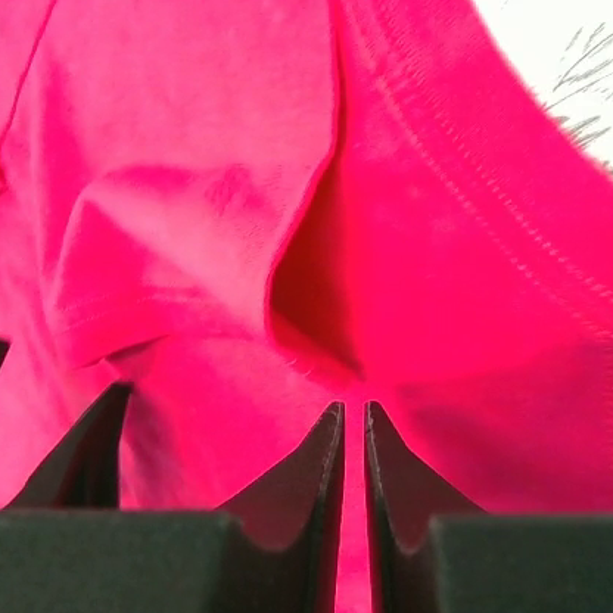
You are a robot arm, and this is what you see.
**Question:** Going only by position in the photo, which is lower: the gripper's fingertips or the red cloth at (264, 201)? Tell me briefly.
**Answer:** The gripper's fingertips are lower in the photo.

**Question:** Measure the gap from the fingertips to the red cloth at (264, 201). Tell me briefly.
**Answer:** The gap is 0.063 metres.

